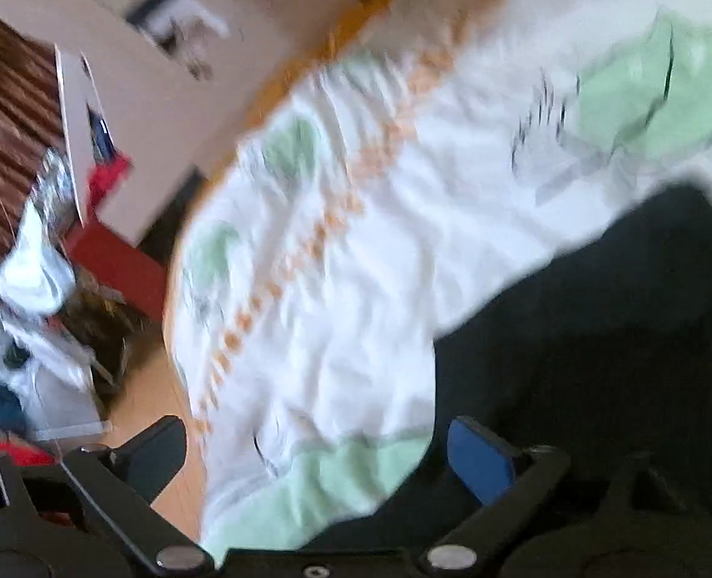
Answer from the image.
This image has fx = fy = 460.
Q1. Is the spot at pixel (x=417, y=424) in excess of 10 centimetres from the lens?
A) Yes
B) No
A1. A

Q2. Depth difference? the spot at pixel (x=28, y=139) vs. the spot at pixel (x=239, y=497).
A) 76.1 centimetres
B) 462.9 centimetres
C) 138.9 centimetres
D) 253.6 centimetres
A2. C

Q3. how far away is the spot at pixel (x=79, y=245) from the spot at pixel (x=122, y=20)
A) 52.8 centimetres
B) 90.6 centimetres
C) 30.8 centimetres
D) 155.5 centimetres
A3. A

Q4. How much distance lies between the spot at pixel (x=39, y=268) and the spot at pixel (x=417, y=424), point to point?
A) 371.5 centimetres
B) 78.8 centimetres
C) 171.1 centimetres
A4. C

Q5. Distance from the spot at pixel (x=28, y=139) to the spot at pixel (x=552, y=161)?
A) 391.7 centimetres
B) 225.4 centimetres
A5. B

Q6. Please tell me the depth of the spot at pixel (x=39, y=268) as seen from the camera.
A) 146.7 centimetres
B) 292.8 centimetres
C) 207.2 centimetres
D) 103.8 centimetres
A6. A

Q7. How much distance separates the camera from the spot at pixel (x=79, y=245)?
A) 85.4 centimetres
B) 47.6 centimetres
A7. A

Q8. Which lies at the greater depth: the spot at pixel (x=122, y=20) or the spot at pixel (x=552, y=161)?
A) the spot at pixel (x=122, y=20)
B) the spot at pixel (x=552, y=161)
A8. A

